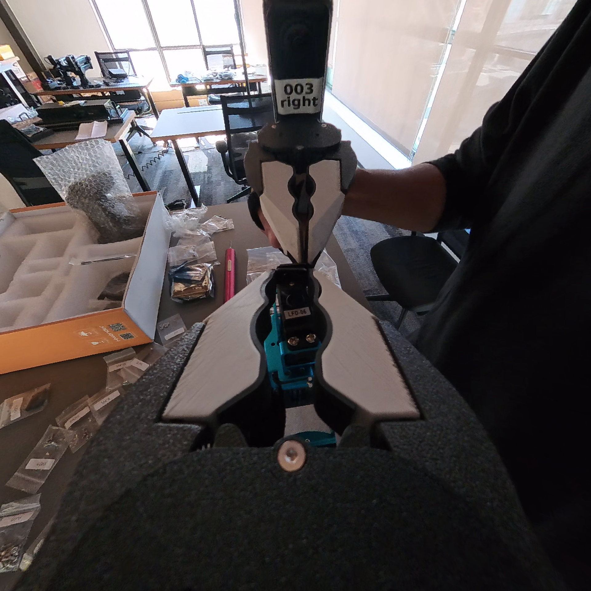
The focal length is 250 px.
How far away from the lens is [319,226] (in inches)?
6.28

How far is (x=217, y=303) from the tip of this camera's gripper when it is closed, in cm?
32.0

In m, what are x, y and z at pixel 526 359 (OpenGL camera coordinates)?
(0.192, -0.053, -0.206)

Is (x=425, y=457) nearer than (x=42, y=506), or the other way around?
(x=425, y=457)

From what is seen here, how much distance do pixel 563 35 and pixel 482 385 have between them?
11.86 inches

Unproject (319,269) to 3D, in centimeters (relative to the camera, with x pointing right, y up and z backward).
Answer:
(4.7, 5.0, -48.6)

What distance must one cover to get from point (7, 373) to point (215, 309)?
308 millimetres

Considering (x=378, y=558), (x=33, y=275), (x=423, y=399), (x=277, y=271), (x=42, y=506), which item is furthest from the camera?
(x=33, y=275)

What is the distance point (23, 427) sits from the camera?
31.9 cm

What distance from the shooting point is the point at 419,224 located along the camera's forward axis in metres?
0.34

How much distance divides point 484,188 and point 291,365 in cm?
29.2

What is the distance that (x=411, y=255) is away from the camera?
4.601 ft

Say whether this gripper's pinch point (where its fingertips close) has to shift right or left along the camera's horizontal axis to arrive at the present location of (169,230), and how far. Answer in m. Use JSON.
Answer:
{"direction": "left", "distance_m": 0.283}

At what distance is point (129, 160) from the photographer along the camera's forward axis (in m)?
2.28

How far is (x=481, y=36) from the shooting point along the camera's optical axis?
1.49 meters

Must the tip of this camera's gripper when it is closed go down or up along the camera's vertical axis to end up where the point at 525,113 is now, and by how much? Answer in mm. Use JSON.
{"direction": "up", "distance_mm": 141}

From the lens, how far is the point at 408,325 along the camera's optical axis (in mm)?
1622

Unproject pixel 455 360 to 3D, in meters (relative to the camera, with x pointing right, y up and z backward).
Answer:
(0.180, -0.074, -0.280)

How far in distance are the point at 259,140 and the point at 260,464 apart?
0.23 metres

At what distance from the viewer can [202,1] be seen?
4.08 meters

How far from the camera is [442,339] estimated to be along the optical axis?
303mm

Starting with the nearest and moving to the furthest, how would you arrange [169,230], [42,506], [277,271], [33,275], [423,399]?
[423,399] → [277,271] → [42,506] → [33,275] → [169,230]

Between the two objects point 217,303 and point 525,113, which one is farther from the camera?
point 217,303

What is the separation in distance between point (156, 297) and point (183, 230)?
0.19 meters

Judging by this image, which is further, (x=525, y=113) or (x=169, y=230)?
(x=169, y=230)

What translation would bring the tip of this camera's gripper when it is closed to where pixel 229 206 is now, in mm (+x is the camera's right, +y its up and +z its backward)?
(-171, 217, -493)

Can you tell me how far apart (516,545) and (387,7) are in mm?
3499
